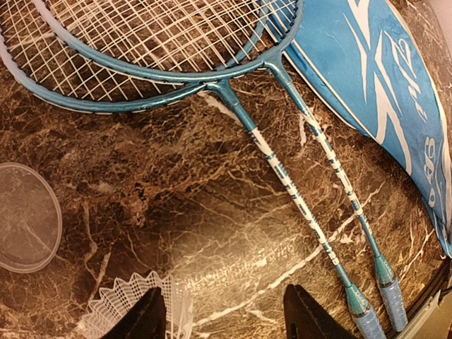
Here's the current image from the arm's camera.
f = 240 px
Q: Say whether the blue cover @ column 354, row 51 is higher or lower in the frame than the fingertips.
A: Higher.
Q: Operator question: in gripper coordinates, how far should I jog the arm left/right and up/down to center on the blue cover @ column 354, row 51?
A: Right: 12.9 cm, up: 11.6 cm.
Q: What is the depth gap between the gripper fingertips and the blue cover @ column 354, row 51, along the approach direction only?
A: 16.4 cm.
